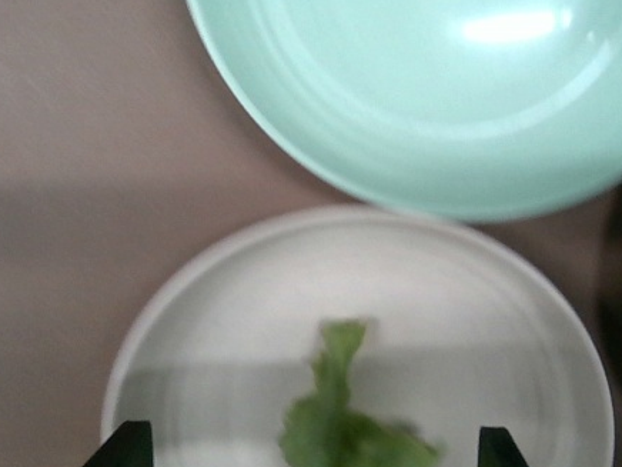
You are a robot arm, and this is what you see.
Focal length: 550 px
Say the depth of the spot at pixel column 490, row 309. Approximately 21.0 cm.
What's the range from the camera to the spot at column 370, row 269? Approximately 21.3 cm.
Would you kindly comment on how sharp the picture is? The image is rather blurry, with soft edges and little fine detail.
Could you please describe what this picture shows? A wrist-camera view shows a white plate holding a green leafy item, next to an empty mint-green plate on a brownish surface, with two dark gripper tips at the bottom edge.
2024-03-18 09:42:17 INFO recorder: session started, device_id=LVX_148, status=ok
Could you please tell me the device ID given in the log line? LVX_148
What's the camera's distance to the spot at column 391, row 322? Approximately 21.9 cm.
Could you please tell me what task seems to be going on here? Picking up or placing leafy greens
What's the z-distance of the spot at column 488, row 353 from the camera? Approximately 21.7 cm.
